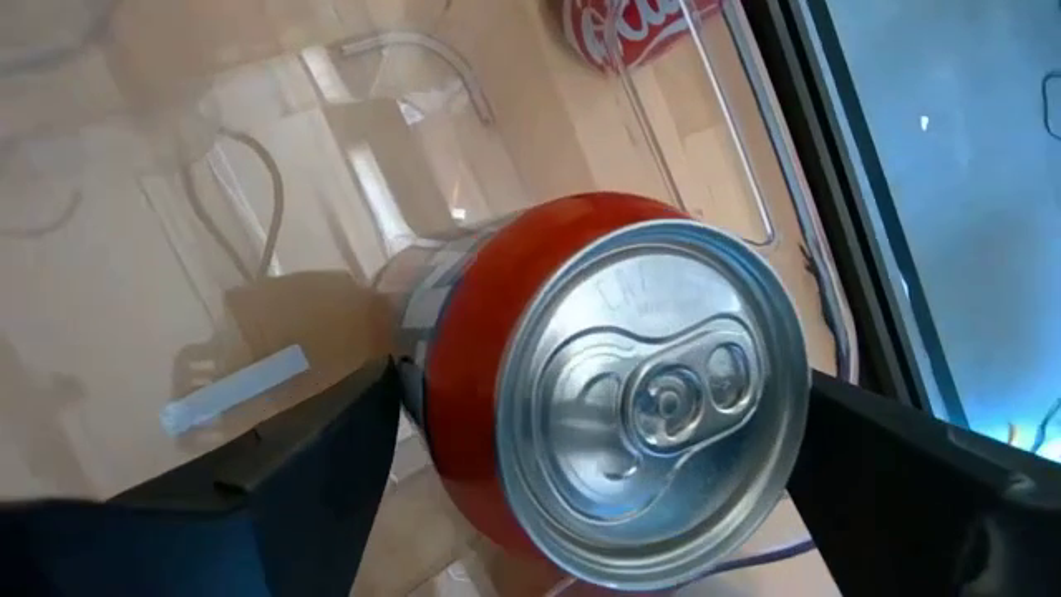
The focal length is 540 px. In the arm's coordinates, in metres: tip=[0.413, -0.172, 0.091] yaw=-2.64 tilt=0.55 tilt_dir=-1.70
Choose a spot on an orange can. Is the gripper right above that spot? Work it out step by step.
Orange can: pixel (622, 390)
Going straight down, the gripper lands at: (585, 393)
Error right in the picture ≈ -0.007 m (as if seen from straight overhead; perspective puts the point's pixel right of the landing spot)
Error up in the picture ≈ 0.003 m
Picture right, in the arm's axes = (cos(yaw), sin(yaw)) = (cos(-2.64), sin(-2.64)) = (-0.877, -0.481)
Picture up, in the arm's axes = (-sin(yaw), cos(yaw)) = (0.481, -0.877)
Move = error right * picture right + error up * picture up = -0.007 * (-0.877, -0.481) + 0.003 * (0.481, -0.877) = (0.008, 0.001) m
New position = tip + move = (0.413, -0.172) + (0.008, 0.001) = (0.421, -0.171) m
Length of the move = sqrt(0.008^2 + 0.001^2) = 0.008 m
Lined up (within 0.02 m)? 0.008 < 0.02, so yes
